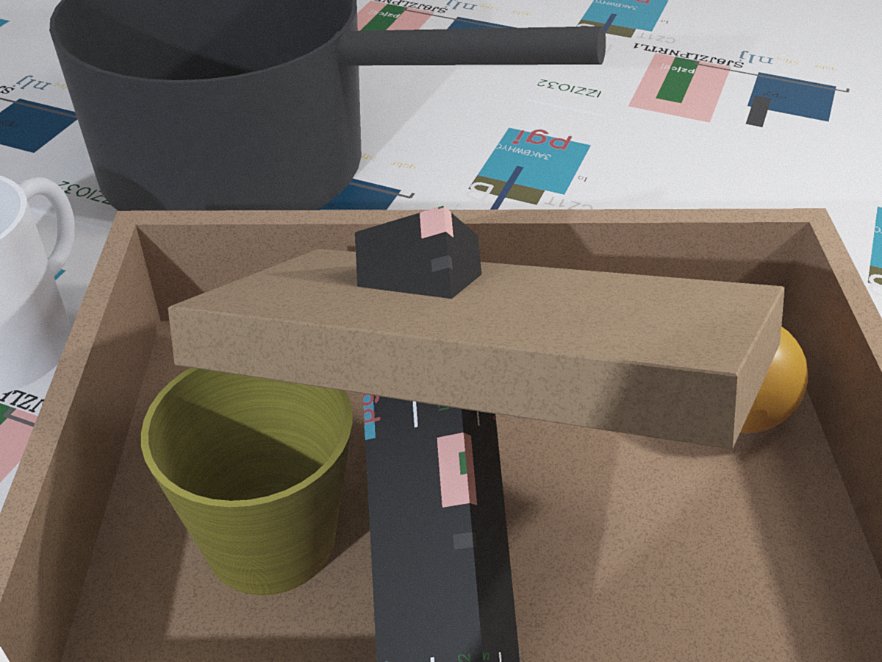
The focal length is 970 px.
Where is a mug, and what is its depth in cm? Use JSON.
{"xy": [31, 284], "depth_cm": 52.4}
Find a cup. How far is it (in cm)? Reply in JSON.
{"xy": [251, 460], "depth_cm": 47.7}
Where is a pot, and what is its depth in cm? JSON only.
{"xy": [256, 115], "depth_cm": 59.8}
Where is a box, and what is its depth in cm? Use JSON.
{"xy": [503, 343], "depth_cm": 35.7}
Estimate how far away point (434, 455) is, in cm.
40.0
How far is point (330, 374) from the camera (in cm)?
39.1
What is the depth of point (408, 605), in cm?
38.7
